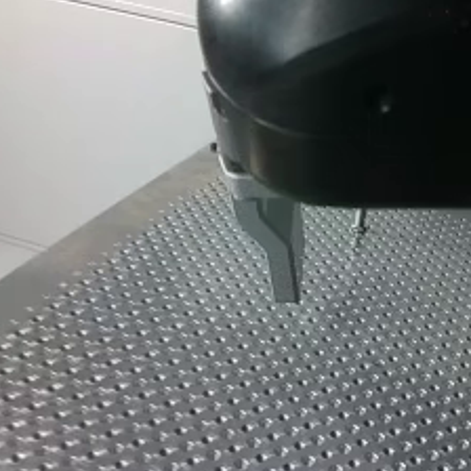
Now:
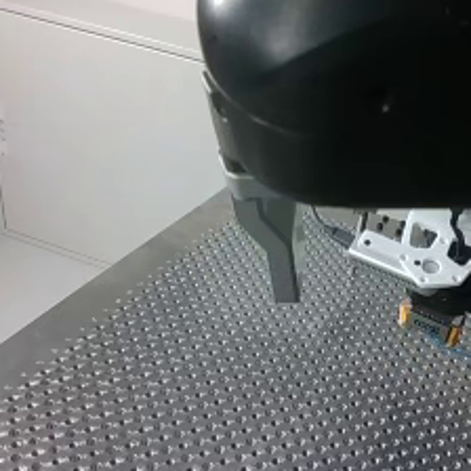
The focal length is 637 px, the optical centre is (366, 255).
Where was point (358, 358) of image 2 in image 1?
[374, 346]
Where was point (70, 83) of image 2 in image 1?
[22, 53]
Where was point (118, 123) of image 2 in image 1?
[78, 96]
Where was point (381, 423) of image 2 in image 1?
[412, 430]
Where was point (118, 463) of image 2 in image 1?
out of view
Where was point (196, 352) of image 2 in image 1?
[164, 346]
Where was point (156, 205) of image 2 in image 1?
[125, 188]
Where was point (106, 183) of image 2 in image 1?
[68, 166]
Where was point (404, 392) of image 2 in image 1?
[436, 387]
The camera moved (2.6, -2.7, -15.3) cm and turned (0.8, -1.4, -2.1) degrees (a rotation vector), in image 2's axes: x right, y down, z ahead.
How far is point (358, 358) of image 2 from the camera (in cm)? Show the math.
Same point in image 1: (374, 346)
Lens distortion: small
Without the rotation = (374, 346) rotated by (-0.8, 1.4, 2.1) degrees = (386, 356)
Parallax in x = 386 − 358 = 28 px
Pixels from centre = 386 − 366 = 20 px
Depth = (focal length × move right − pixels from centre × move ahead) ÷ parallax = (637 × 2.6 − 20 × (-15.3)) ÷ 28 = (1656.2 − (-306)) ÷ 28 = 1962.2 ÷ 28 = 70.1 cm
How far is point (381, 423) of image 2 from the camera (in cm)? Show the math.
Same point in image 1: (412, 430)
Lens distortion: small
Without the rotation = (412, 430) rotated by (-0.8, 1.4, 2.1) degrees = (421, 442)
Parallax in x = 421 − 381 = 40 px
Pixels from centre = 421 − 366 = 55 px
Depth = (focal length × move right − pixels from centre × move ahead) ÷ parallax = (637 × 2.6 − 55 × (-15.3)) ÷ 40 = (1656.2 − (-841.5)) ÷ 40 = 2497.7 ÷ 40 = 62.4 cm
